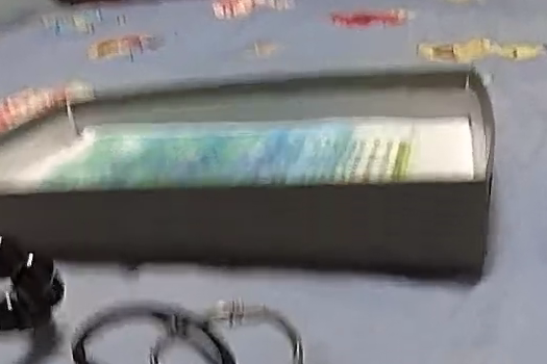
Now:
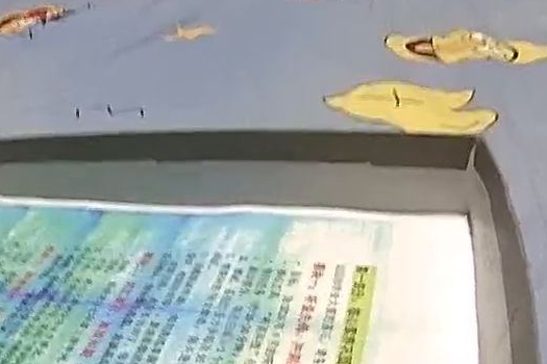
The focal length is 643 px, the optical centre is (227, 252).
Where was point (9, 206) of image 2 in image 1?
[159, 134]
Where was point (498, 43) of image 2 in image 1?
[502, 46]
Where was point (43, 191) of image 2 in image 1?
[185, 122]
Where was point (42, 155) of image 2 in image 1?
[186, 96]
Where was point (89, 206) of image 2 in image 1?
[218, 129]
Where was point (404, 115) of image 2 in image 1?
hidden
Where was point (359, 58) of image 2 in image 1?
[397, 58]
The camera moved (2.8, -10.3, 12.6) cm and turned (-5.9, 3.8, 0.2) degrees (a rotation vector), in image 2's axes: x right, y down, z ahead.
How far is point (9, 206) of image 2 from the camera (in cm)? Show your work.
In image 1: (159, 134)
Lens distortion: too large to triangulate
Depth by eye ≈ 29.5 cm
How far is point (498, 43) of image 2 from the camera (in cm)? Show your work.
In image 1: (502, 46)
Lens distortion: too large to triangulate
Depth by eye ≈ 43.9 cm
